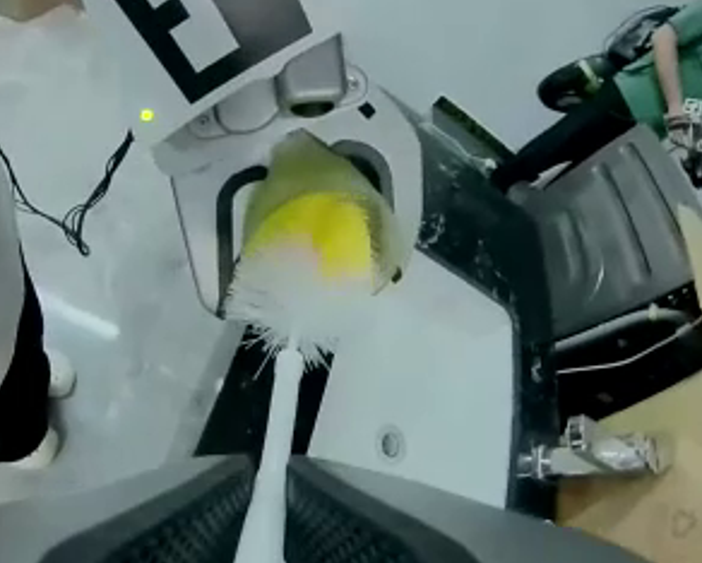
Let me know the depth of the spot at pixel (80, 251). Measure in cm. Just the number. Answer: 98.4
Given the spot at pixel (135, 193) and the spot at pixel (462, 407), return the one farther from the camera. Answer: spot at pixel (135, 193)
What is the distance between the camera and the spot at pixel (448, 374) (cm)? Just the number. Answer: 45.4
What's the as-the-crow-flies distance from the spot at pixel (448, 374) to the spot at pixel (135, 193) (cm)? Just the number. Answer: 123.9
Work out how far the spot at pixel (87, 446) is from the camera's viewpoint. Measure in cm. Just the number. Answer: 79.0
